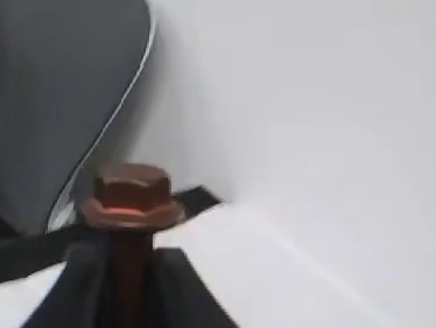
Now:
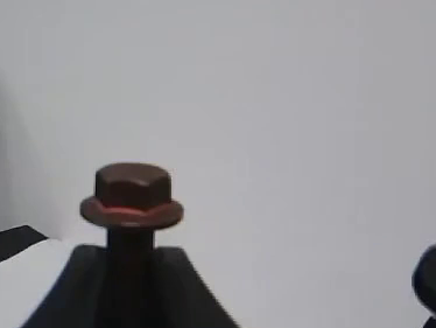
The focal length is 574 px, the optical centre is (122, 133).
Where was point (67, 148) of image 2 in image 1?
[245, 115]
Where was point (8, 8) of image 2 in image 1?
out of view
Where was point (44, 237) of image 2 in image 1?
[217, 201]
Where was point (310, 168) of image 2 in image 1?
out of view
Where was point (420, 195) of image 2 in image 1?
out of view
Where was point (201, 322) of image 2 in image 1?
on the gripper
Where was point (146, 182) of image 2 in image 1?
moved
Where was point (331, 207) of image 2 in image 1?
out of view
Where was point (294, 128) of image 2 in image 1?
out of view
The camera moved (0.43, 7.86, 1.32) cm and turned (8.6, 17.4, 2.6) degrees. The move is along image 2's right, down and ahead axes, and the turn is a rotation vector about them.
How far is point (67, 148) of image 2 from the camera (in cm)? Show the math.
Match in image 1: (245, 115)
Lens distortion: small
Corrected for the turn = (245, 115) rotated by (-8.6, -17.4, -2.6) degrees = (70, 200)
Shift in y = 200 − 148 = 52 px
Pixels from centre = 200 − 133 = 67 px
Depth = (focal length × move down − pixels from centre × move ahead) ÷ shift = (574 × 7.86 − 67 × 1.32) ÷ 52 = (4511.64 − 88.44) ÷ 52 = 4423.2 ÷ 52 = 85.1 cm
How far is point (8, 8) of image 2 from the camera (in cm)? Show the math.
Match in image 1: out of view, so can't triangulate
Depth ≈ 90.7 cm
